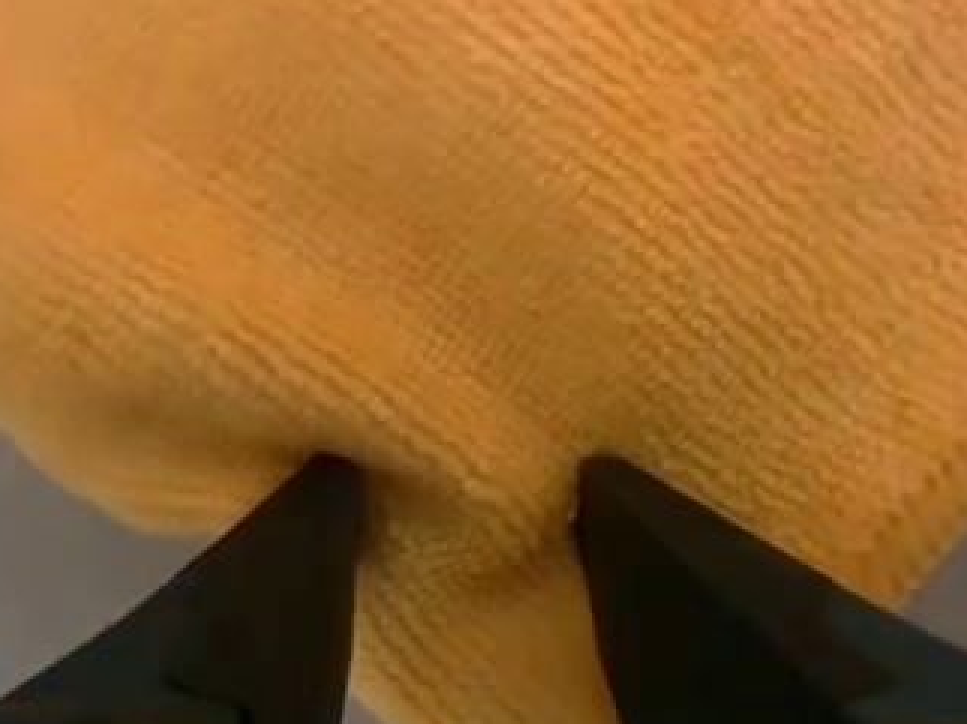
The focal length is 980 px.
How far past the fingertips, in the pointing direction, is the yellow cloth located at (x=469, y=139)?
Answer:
~0.7 centimeters
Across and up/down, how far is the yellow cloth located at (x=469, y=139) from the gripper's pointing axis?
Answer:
left by 0.3 centimeters and up by 3.9 centimeters
